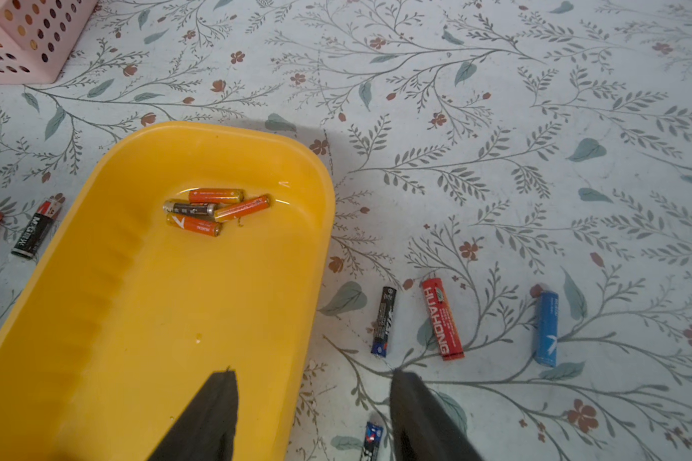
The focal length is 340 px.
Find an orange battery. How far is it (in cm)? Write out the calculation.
Position in the image: (191, 223)
Edges: (166, 217), (219, 230)
Apparent size = √((219 - 166)² + (230 - 217)²) = 55 px
Actual size ≈ 4.5 cm
Depth = focal length · actual size / apparent size = 340 · 4.5 / 55 = 27.8 cm
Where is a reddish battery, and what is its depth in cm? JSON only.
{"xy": [442, 319], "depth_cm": 21.6}
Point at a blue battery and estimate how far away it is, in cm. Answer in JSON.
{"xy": [545, 355], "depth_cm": 20.5}
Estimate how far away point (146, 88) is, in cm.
35.0
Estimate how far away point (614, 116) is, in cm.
28.4
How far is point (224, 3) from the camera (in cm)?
40.1
